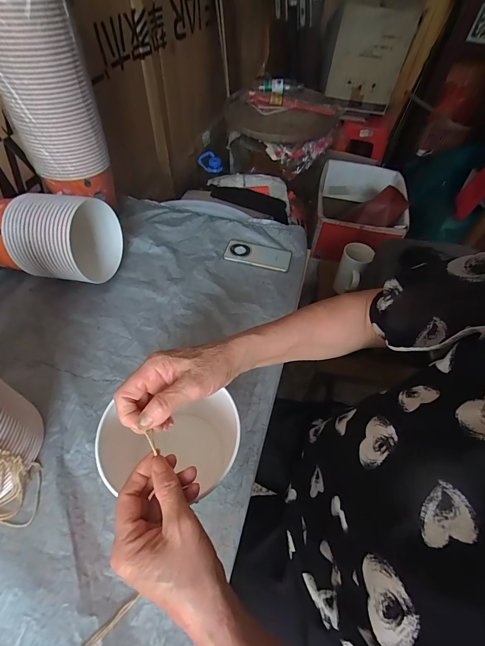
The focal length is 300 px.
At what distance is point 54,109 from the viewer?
0.58m

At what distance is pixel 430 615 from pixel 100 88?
1.21 meters

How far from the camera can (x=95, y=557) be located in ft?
1.24

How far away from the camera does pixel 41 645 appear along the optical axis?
0.32 metres

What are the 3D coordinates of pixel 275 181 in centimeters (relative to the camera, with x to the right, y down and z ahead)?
(13.1, -57.1, 122.1)

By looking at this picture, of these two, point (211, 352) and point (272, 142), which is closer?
point (211, 352)

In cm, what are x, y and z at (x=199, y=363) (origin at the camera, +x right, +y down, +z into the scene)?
(-4.3, 4.0, 30.1)

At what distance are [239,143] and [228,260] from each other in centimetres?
82.5

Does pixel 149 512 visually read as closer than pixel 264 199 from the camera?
Yes

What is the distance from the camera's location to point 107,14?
2.459 feet

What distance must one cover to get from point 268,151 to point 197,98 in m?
0.34

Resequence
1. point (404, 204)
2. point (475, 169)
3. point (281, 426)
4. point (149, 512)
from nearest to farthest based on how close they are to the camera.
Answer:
point (149, 512), point (281, 426), point (404, 204), point (475, 169)

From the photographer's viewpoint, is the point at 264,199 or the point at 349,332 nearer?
the point at 349,332

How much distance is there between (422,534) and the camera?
221 millimetres

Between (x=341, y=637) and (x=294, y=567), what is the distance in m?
0.09

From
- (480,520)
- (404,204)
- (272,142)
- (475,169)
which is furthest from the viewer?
(475,169)

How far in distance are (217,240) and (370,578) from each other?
2.273ft

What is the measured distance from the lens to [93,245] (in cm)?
60.1

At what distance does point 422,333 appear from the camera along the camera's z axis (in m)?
0.33

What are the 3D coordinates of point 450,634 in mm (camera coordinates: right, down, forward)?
(126, 188, 182)

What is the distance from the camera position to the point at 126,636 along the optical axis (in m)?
0.34

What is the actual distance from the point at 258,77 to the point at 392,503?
6.213ft

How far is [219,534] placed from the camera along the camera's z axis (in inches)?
15.92
